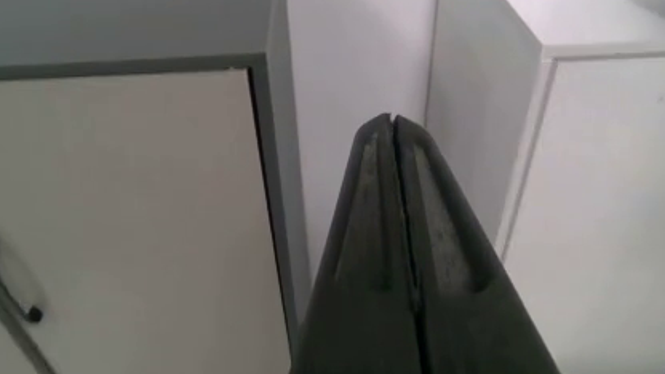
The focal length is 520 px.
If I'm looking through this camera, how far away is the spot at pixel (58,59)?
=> It's roughly 32.4 centimeters from the lens.
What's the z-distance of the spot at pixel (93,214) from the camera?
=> The camera is 40.0 centimeters from the spot at pixel (93,214).
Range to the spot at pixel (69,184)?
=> That's 38.1 centimeters.
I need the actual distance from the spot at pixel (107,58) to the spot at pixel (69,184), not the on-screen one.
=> About 10.9 centimeters, straight-line.
